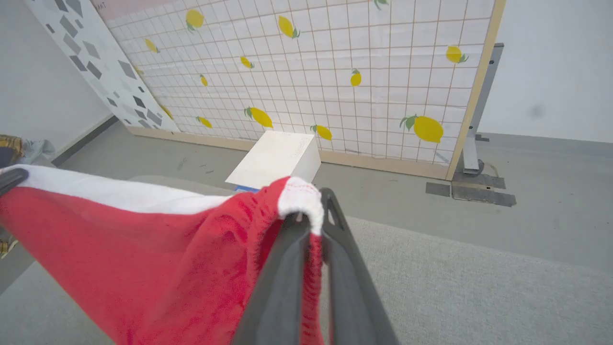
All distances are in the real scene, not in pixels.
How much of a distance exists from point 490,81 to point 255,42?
699 millimetres

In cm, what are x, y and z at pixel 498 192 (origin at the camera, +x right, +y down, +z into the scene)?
(59.1, 6.6, 71.8)

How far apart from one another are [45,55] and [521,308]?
2.308 meters

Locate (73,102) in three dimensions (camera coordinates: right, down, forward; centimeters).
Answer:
(-157.1, -46.7, 154.1)

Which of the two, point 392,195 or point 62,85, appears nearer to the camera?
point 392,195

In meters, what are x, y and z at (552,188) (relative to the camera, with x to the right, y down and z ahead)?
(0.744, 0.051, 0.688)

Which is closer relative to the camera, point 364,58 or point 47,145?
point 364,58

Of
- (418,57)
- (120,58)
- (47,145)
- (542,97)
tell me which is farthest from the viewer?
(47,145)

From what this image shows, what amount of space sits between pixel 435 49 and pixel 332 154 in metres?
0.479

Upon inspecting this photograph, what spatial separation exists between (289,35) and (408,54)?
1.042 feet

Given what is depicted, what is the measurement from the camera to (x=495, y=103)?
721 mm

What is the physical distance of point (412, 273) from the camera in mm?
279

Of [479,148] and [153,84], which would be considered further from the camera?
[153,84]

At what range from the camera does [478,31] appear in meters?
0.482

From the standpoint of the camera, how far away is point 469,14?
0.468 metres

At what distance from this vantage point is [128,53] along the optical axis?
3.144ft

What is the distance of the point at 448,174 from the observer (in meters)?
0.762

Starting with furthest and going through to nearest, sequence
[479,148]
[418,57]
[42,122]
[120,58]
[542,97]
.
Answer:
[42,122]
[120,58]
[479,148]
[542,97]
[418,57]

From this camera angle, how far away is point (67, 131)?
1.548 meters

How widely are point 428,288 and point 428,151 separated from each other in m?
0.562

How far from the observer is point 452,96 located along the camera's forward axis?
1.937 ft

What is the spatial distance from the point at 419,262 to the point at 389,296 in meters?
0.060

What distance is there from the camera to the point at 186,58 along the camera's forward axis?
85.8 centimetres
